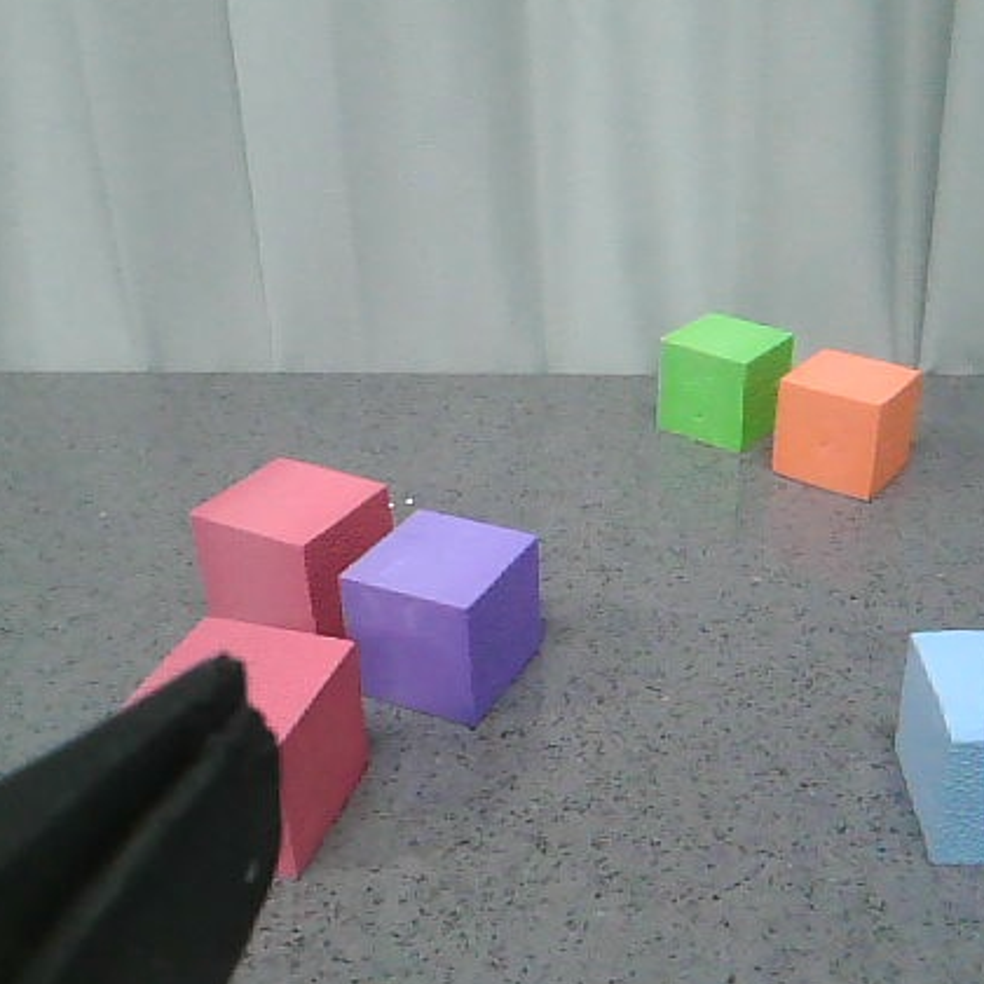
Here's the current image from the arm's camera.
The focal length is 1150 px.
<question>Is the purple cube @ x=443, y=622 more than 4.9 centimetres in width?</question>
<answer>yes</answer>
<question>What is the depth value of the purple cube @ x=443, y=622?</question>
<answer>45.4 centimetres</answer>
